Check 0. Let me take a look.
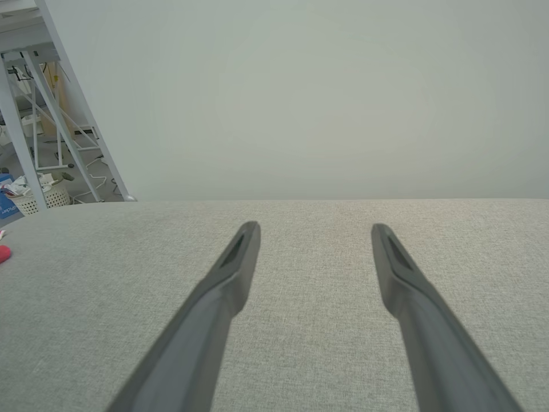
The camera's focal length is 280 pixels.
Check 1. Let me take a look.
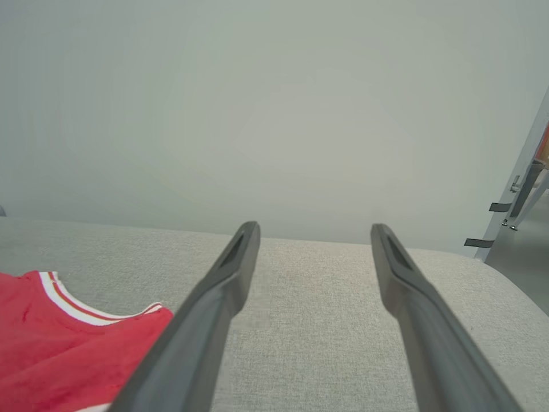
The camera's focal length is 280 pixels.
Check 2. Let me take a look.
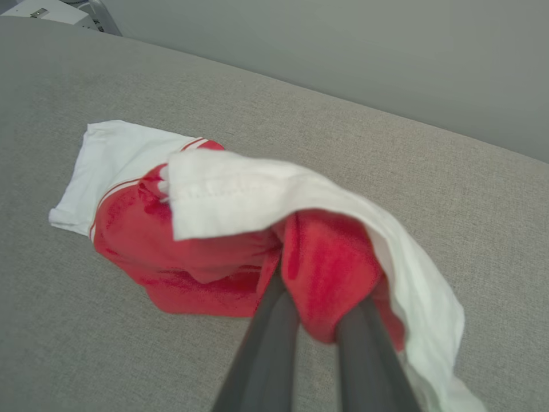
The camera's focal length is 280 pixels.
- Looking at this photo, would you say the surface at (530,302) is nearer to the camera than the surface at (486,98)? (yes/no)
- yes
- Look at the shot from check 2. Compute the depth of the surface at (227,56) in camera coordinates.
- about 644 mm
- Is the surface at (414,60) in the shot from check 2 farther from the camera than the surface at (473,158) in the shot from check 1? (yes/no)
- no
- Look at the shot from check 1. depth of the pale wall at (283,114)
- about 528 mm
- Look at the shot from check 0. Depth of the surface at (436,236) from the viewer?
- about 331 mm
